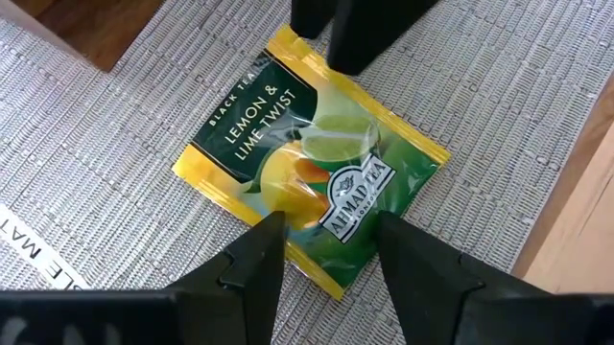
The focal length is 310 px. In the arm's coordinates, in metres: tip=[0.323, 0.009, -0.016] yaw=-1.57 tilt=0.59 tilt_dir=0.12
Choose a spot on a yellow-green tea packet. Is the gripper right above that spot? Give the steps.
Yellow-green tea packet: at (312, 163)
Spot straight below the gripper: (338, 229)
Gap right in the picture: about -0.008 m
Gap up in the picture: about 0.022 m
Picture right, in the arm's axes = (cos(yaw), sin(yaw)) = (cos(-1.57), sin(-1.57)) = (0.001, -1.000)
Picture up, in the arm's axes = (-sin(yaw), cos(yaw)) = (1.000, 0.001)
Move = gap right * picture right + gap up * picture up = -0.008 * (0.001, -1.000) + 0.022 * (1.000, 0.001) = (0.022, 0.008) m
Target = tip + move = (0.323, 0.009) + (0.022, 0.008) = (0.345, 0.017) m
Length of the move = sqrt(0.022^2 + 0.008^2) = 0.023 m
Lined up (within 0.02 m)? 0.023 >= 0.02, so no
